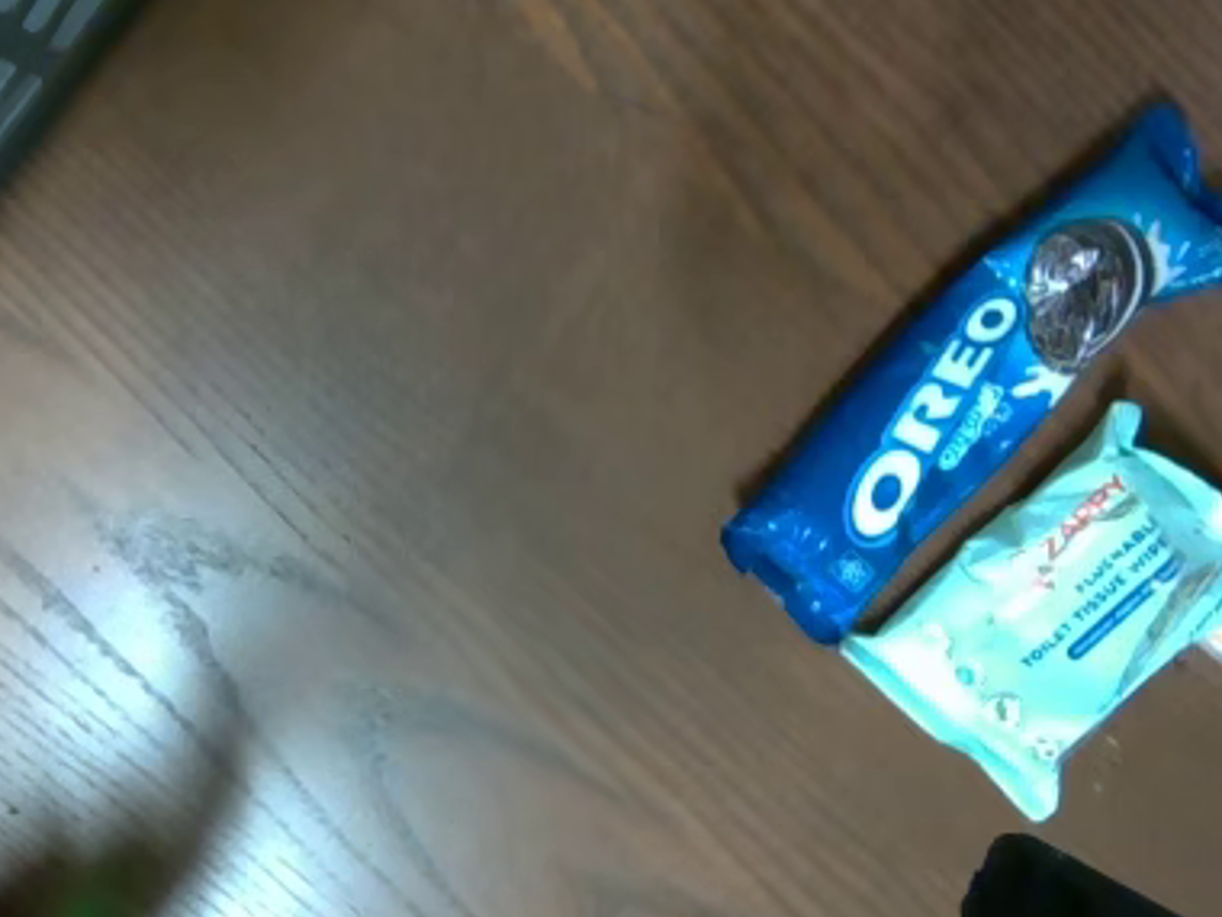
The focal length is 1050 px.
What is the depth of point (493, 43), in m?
0.34
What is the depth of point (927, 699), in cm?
34.6
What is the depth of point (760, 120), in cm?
34.4
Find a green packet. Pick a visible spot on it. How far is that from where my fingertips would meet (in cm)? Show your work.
Where the fingertips would meet: pixel (450, 893), depth ≈ 9.5 cm
Green packet: pixel (1120, 564), depth ≈ 32.2 cm
Forward = object depth − fingertip depth = 32.2 − 9.5 = 22.7 cm
Right of the fingertips ≈ 20.6 cm
Down from the fingertips ≈ -2.1 cm
Total distance = √(forward² + right² + down²) = √(22.7² + 20.6² + (-2.1)²) = 30.7 cm
